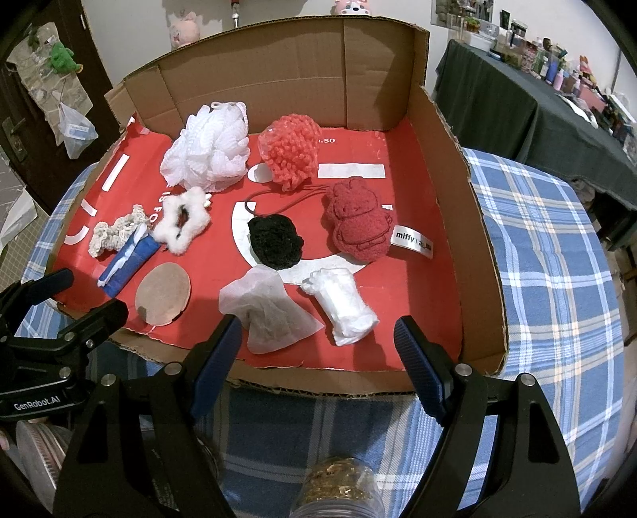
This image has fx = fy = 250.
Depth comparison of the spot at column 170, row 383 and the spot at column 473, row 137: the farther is the spot at column 473, row 137.
